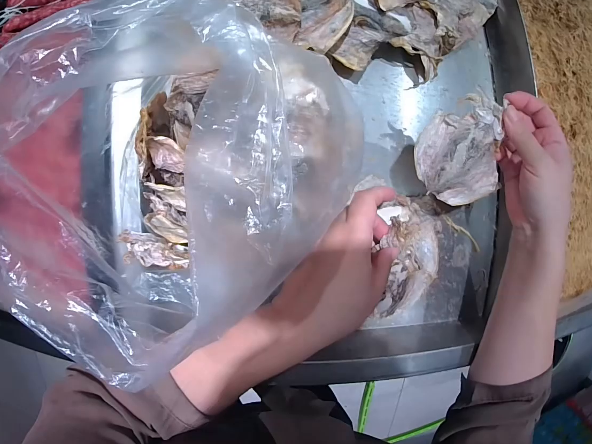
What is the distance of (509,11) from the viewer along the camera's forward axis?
30.1 centimetres

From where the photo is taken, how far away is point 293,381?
11.99 inches

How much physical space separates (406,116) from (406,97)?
0.022 meters

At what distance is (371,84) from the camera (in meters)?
0.322

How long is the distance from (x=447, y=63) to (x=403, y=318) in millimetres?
298

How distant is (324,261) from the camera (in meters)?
0.242

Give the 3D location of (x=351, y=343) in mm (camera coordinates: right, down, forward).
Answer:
(65, 137, 354)

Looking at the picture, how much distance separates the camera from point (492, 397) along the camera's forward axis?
0.264m

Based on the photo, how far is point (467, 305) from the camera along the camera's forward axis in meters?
0.370

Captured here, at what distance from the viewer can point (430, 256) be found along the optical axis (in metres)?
0.335

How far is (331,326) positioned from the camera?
0.716 ft

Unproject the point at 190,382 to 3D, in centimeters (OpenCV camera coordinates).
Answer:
(-7.8, 12.6, 22.4)

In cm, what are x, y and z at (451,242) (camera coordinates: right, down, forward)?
(18.4, 2.5, 35.6)

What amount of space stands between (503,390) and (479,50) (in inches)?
15.09

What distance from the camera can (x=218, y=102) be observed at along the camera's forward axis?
0.140m

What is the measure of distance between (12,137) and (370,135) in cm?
31.2
